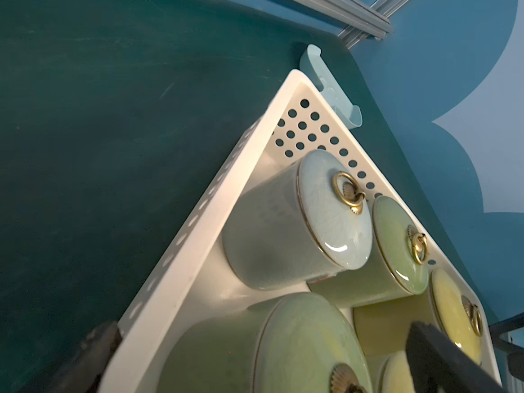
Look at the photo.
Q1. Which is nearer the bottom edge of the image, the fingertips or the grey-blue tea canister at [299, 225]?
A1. the fingertips

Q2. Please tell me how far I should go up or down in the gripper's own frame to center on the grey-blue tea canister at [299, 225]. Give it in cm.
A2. down 2.7 cm

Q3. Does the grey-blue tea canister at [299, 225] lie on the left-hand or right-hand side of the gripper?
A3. right

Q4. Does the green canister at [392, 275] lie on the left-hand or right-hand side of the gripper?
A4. right

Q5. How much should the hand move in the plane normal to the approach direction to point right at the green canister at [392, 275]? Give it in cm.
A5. right 8.7 cm; down 7.8 cm

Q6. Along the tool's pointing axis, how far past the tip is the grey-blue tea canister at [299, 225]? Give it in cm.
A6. 7.9 cm

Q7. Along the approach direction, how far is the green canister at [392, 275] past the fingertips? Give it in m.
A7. 0.091 m

